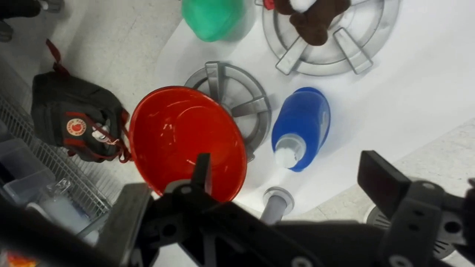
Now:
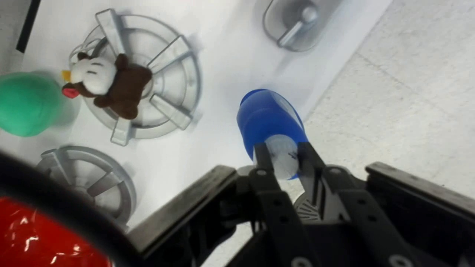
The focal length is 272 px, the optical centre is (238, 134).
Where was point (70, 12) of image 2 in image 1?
out of view
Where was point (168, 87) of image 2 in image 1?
[354, 25]
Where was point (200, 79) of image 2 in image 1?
[394, 24]
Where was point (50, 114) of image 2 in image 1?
[232, 24]
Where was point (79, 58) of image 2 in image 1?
out of view
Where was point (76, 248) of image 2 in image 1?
hidden
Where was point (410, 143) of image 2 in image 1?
out of view
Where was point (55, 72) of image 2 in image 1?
out of view
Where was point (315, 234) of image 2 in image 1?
on the gripper
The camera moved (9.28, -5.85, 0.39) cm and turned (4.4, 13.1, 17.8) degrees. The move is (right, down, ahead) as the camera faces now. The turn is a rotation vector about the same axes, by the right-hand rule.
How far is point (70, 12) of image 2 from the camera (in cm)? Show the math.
Same point in image 1: out of view, so can't triangulate
Estimated depth ≈ 28.3 cm
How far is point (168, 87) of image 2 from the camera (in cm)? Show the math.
Same point in image 1: (354, 25)
Lens distortion: small
Without the rotation = (354, 25) rotated by (-4.4, -13.1, -17.8) degrees = (253, 35)
Shift in x = 253 - 168 = 85 px
Pixels from centre = 253 - 238 = 15 px
Depth = (focal length · move right - pixels from centre · move ahead) / shift = (272 · 9.28 - 15 · 0.39) / 85 = (2524.16 - 5.85) / 85 = 2518.31 / 85 = 29.6 cm
